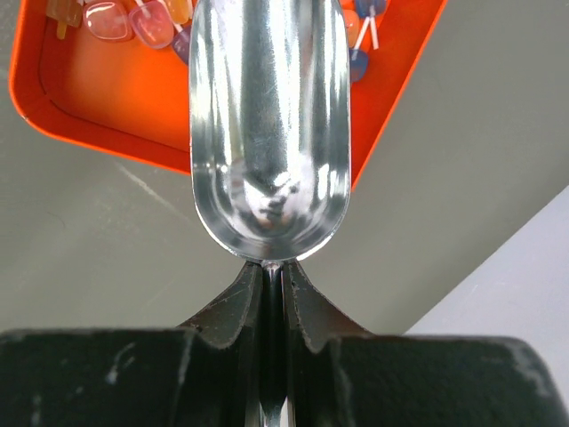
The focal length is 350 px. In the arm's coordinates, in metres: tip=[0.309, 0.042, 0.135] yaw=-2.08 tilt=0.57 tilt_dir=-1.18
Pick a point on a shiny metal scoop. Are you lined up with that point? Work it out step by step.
Shiny metal scoop: pixel (269, 68)
Where the gripper would land: (215, 176)
Offset right in the picture ≈ 0.001 m
Offset up in the picture ≈ 0.076 m
Picture right, in the arm's axes = (cos(yaw), sin(yaw)) = (cos(-2.08), sin(-2.08)) = (-0.487, -0.873)
Picture up, in the arm's axes = (-sin(yaw), cos(yaw)) = (0.873, -0.487)
Move = offset right × picture right + offset up × picture up = 0.001 × (-0.487, -0.873) + 0.076 × (0.873, -0.487) = (0.066, -0.038) m
Goal = tip + move = (0.309, 0.042) + (0.066, -0.038) = (0.375, 0.004) m
Distance to move = √(0.066² + (-0.038)²) = 0.076 m
Lined up (within 0.02 m)? 0.076 ≥ 0.02, so no
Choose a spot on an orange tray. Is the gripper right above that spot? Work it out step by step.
Orange tray: pixel (113, 98)
Where the gripper would land: (215, 176)
Offset right in the picture ≈ -0.057 m
Offset up in the picture ≈ 0.057 m
Picture right, in the arm's axes = (cos(yaw), sin(yaw)) = (cos(-2.08), sin(-2.08)) = (-0.487, -0.873)
Picture up, in the arm's axes = (-sin(yaw), cos(yaw)) = (0.873, -0.487)
Move = offset right × picture right + offset up × picture up = -0.057 × (-0.487, -0.873) + 0.057 × (0.873, -0.487) = (0.078, 0.022) m
Goal = tip + move = (0.309, 0.042) + (0.078, 0.022) = (0.387, 0.064) m
Distance to move = √(0.078² + 0.022²) = 0.081 m
Lined up (within 0.02 m)? 0.081 ≥ 0.02, so no
